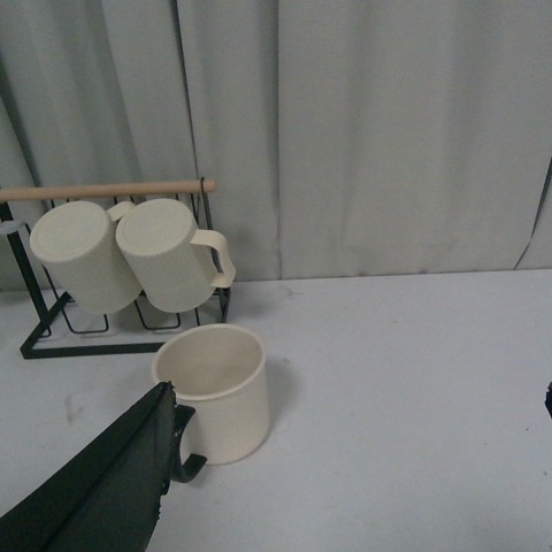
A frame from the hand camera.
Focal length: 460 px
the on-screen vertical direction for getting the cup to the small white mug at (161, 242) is up
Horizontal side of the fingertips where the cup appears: left
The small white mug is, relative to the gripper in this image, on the left.
